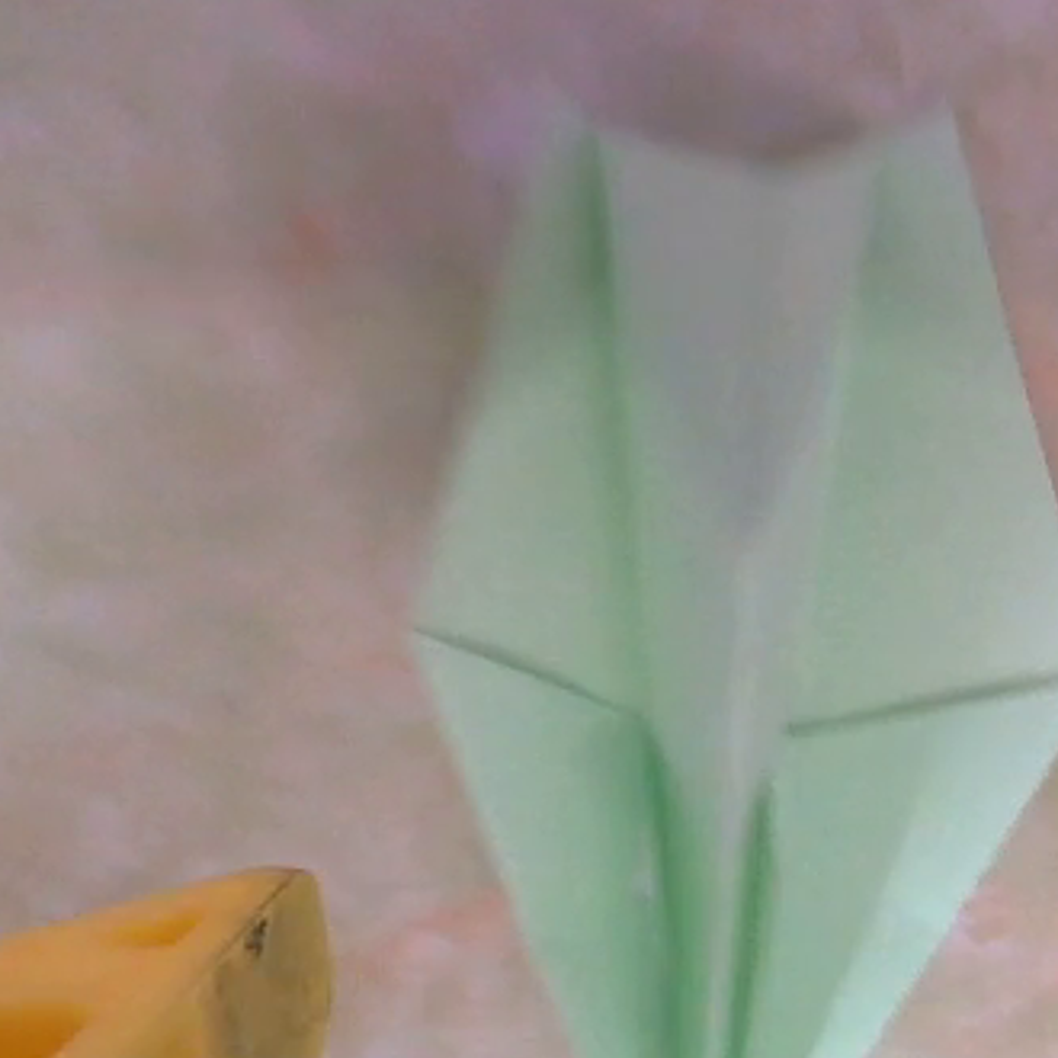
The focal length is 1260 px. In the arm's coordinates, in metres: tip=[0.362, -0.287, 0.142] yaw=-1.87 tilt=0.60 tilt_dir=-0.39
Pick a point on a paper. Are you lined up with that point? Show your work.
Paper: at (758, 639)
Where the gripper would land if lowered vertically: (662, 699)
Error right in the image ≈ 0.017 m
Error up in the image ≈ 0.010 m
Image right, in the arm's axes = (cos(yaw), sin(yaw)) = (cos(-1.87), sin(-1.87)) = (-0.295, -0.956)
Image up, in the arm's axes = (-sin(yaw), cos(yaw)) = (0.956, -0.295)
Move = error right * image right + error up * image up = 0.017 * (-0.295, -0.956) + 0.010 * (0.956, -0.295) = (0.005, -0.019) m
Target = tip + move = (0.362, -0.287) + (0.005, -0.019) = (0.367, -0.306) m
Distance to move = sqrt(0.005^2 + (-0.019)^2) = 0.01965 m
Lined up (within 0.02 m)? 0.01965 < 0.02, so yes
